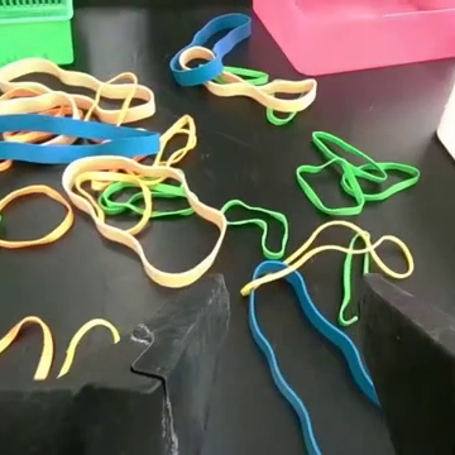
Prompt: How much approach distance remains between the fingertips and the bright green basket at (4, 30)? Reply in plain English.
Response: To be level with the bright green basket, the gripper must still advance 0.319 metres.

Prompt: Where does the bright green basket sit laterally compared with the fingertips? Reply in plain English.
Response: With respect to the gripper tips, the lateral displacement of the bright green basket is 0.247 metres left.

Prompt: Find the gripper-frame vertical offset from the pointing axis to the bright green basket. Reply in plain English.
Response: In the tool frame, the up-or-down offset from the tool line to the bright green basket is 0.091 metres up.

